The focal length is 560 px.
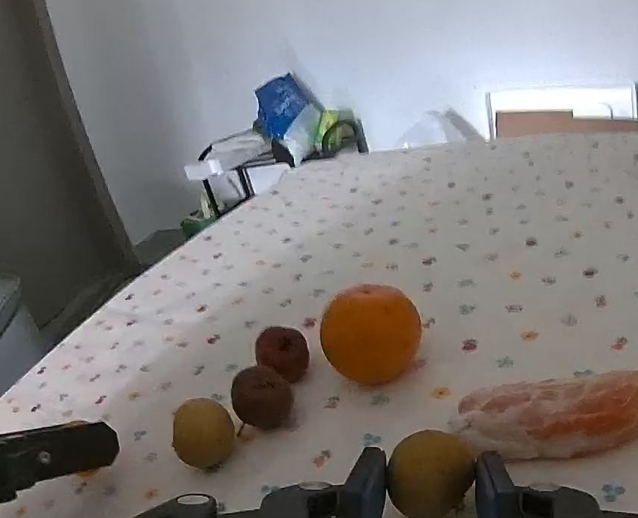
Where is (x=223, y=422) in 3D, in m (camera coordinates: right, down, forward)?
(-0.039, 0.062, 0.210)

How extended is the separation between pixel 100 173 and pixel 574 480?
279.3 centimetres

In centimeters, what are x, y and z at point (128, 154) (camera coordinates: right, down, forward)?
(-94.7, -52.3, 262.9)

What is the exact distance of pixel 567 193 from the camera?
0.332m

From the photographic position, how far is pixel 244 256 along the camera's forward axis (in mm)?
398

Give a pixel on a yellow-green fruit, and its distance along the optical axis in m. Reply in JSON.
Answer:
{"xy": [430, 474], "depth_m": 0.125}

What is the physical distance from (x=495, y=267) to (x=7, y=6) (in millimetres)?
2743

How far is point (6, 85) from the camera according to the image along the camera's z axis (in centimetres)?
221.5

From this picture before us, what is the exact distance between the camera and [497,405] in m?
0.165

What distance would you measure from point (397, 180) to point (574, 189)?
5.96 inches

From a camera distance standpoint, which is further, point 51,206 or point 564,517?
point 51,206

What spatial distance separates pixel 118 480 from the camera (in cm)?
22.3

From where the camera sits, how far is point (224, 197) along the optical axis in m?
2.292

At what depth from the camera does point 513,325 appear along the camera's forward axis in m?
0.230

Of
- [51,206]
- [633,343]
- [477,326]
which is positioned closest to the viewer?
[633,343]

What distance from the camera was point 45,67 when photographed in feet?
7.683

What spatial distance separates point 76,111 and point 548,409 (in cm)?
280.1

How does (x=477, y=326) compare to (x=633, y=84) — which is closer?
(x=477, y=326)
